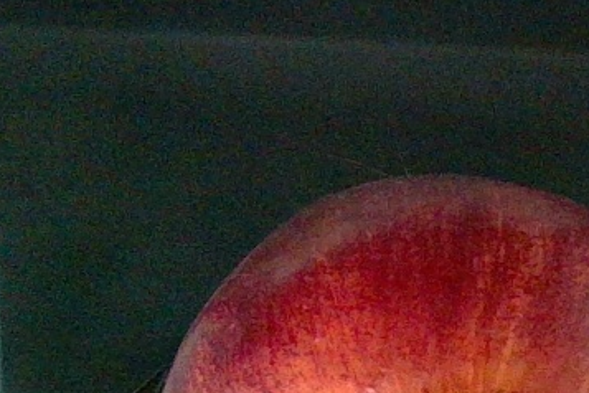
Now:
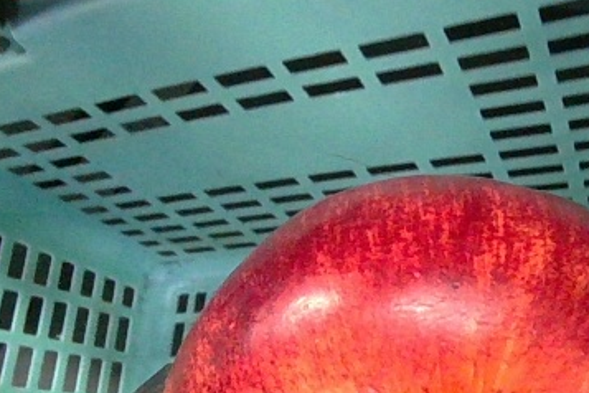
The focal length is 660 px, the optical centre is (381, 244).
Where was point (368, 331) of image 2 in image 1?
moved
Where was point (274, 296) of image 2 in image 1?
moved
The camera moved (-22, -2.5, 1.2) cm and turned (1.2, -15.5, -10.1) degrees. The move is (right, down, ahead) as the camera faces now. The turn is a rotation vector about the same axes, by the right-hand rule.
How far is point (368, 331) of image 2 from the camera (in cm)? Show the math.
In image 1: it moved, so can't triangulate
Estimated depth: about 6.2 cm
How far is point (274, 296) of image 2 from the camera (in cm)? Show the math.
In image 1: it moved, so can't triangulate
Estimated depth: about 6.6 cm
